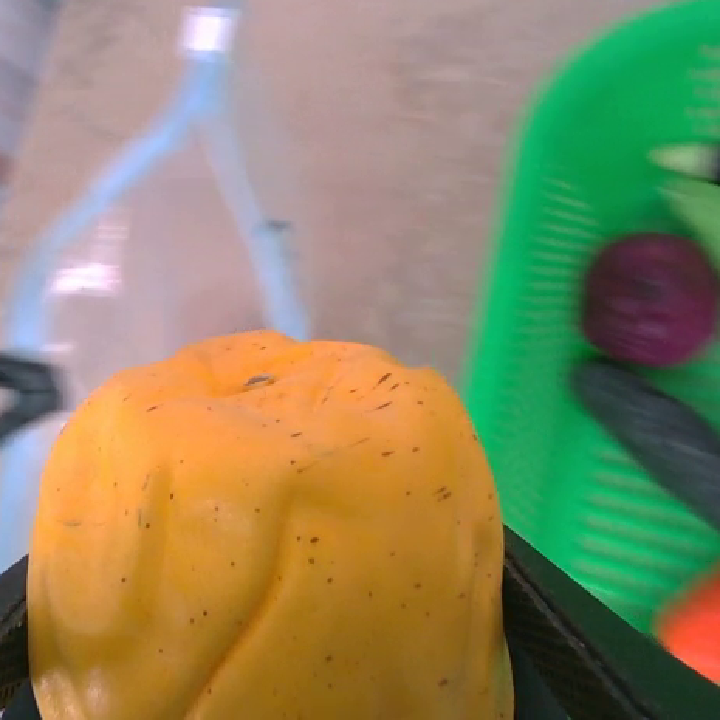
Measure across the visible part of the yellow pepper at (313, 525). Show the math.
True size ~ 6.0 cm
Edge pixels: (33, 525), (500, 525)
Size in the image = 500 - 33 = 467 px
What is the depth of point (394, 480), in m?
0.07
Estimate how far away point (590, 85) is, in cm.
27.2
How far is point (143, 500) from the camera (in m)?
0.07
